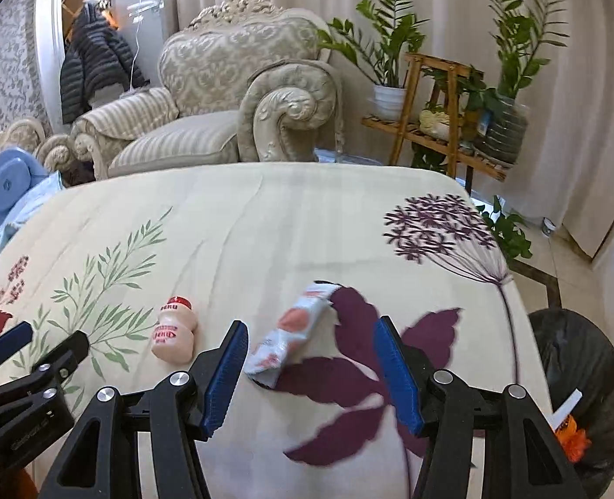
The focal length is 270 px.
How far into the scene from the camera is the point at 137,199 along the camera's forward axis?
29.6cm

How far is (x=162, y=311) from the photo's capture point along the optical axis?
147 millimetres

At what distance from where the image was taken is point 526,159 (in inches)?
38.98

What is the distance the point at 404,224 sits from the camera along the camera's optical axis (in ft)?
0.745

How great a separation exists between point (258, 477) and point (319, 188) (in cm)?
25.3

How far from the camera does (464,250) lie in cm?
19.7

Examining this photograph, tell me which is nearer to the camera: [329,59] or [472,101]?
[472,101]

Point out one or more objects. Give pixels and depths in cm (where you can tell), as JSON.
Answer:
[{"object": "wooden plant stand", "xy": [442, 114], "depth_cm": 70.7}, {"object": "black-lined trash bin", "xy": [577, 398]}]

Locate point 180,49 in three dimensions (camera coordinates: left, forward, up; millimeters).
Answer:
(777, 1165, 1235)

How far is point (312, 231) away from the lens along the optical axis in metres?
0.225

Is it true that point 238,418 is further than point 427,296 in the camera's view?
No

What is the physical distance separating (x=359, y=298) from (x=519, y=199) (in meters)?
1.539

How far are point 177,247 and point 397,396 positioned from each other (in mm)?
211

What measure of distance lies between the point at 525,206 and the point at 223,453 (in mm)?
1680

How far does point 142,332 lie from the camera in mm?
156

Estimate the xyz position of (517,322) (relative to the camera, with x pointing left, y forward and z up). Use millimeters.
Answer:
(-149, 142, -50)

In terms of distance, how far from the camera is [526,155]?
980mm

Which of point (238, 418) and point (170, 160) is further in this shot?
point (170, 160)
